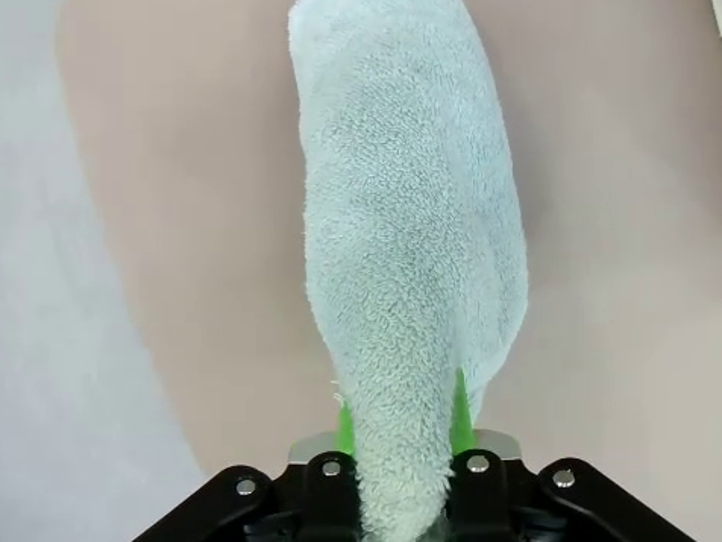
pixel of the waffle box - Not visible.
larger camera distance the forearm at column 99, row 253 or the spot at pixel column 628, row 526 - Forearm not found.
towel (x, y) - column 414, row 283
